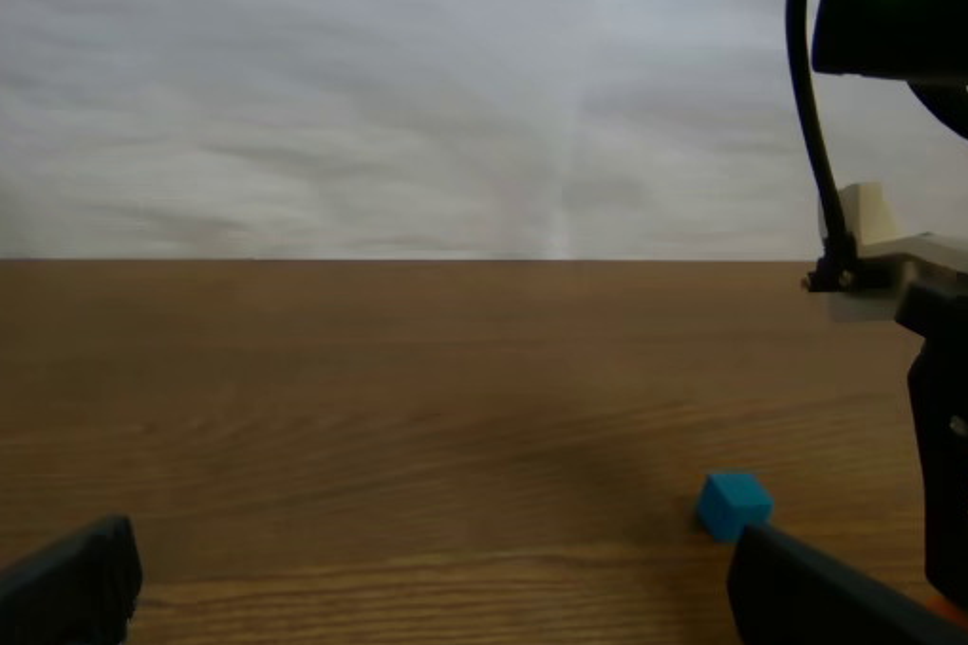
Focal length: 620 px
**The gripper needs to line up with the small blue cube @ 735,501; what side-to-side move does that take? Answer in a sentence.**
Taken left-right from the claw, the small blue cube @ 735,501 is located 0.15 m right.

**In the direction the gripper is pointing, how far off is the small blue cube @ 735,501? Answer in a sentence.**
The fingertips would come level with the small blue cube @ 735,501 after a forward move of 0.19 m.

